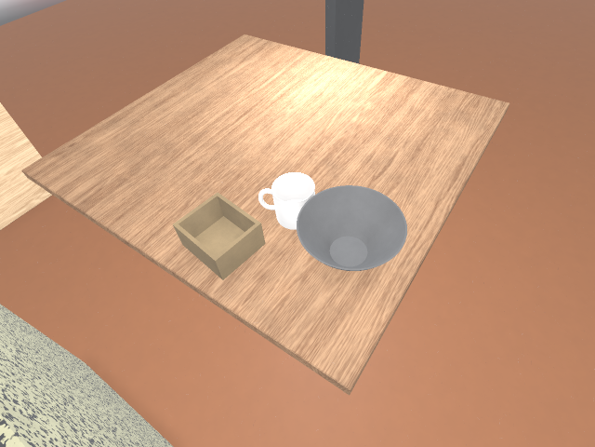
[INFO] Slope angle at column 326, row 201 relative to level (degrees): 58
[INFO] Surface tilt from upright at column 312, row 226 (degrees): 35
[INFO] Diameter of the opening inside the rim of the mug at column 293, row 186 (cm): 8.4
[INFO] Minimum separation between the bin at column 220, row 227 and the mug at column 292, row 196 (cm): 5.1
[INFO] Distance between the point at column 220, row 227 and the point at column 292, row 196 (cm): 17.0
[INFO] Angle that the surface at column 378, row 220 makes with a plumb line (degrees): 35
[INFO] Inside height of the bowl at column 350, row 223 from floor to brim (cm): 8.4
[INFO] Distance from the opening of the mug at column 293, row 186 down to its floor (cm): 7.8
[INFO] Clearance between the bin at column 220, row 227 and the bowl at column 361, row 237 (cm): 7.4
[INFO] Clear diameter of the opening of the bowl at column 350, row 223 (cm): 19.1
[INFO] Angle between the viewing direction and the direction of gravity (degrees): 40
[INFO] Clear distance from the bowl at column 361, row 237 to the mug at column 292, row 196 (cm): 0.6
